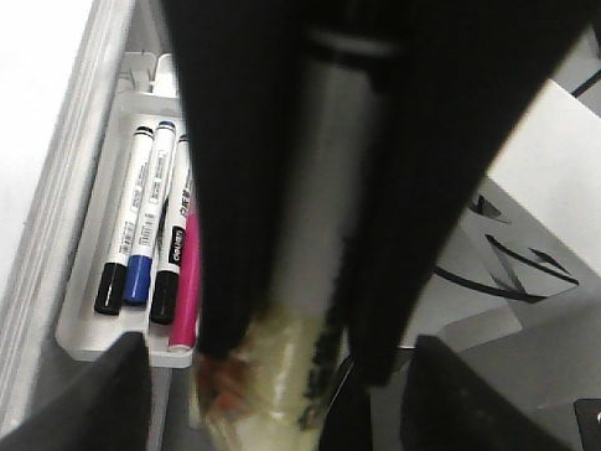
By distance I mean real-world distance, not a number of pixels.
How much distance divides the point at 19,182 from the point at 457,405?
193 millimetres

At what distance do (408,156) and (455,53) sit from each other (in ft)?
0.04

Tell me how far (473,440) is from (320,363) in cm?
2.8

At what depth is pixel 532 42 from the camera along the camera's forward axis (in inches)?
2.64

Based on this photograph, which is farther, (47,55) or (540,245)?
(540,245)

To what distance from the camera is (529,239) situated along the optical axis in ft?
1.50

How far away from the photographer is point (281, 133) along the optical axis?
0.08 meters

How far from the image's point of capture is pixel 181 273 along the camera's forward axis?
0.40 metres

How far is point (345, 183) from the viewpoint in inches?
3.26

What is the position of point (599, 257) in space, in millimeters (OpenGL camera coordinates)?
(208, -22, -438)

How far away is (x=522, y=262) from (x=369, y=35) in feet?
1.46

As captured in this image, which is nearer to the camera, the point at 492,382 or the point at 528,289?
the point at 528,289

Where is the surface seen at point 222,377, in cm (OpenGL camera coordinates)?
(-1.3, -2.5, -10.1)

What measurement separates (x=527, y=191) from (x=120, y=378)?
398 millimetres

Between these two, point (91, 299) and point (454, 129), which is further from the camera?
point (91, 299)

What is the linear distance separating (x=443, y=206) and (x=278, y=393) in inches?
1.68

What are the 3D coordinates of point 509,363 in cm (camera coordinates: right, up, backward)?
(18.6, -12.2, -55.8)

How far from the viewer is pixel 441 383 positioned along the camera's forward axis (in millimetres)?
112

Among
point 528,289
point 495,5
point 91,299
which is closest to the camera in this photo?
point 495,5

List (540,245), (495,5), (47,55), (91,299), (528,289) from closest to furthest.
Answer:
(495,5) < (47,55) < (91,299) < (540,245) < (528,289)

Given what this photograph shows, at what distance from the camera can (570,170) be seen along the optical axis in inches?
17.70

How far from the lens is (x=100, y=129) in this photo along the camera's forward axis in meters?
0.27

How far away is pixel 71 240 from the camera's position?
23.7cm
